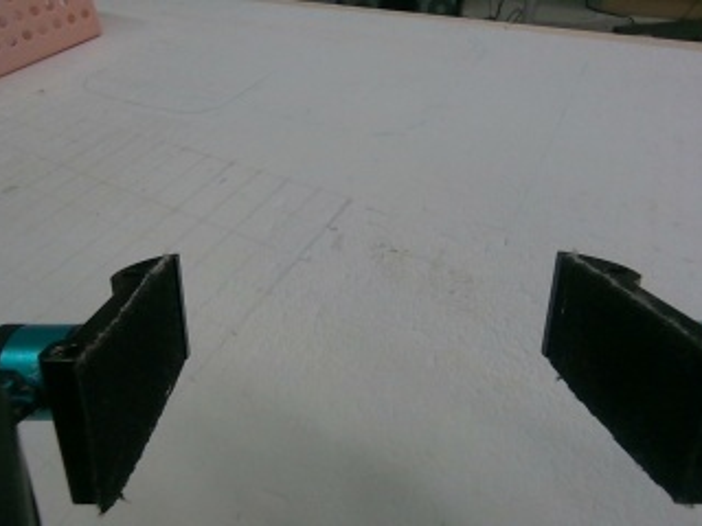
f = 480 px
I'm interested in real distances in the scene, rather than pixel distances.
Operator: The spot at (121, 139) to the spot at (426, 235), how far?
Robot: About 20.9 cm.
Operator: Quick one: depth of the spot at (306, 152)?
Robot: About 27.6 cm.
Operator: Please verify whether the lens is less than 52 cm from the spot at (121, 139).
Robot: Yes.
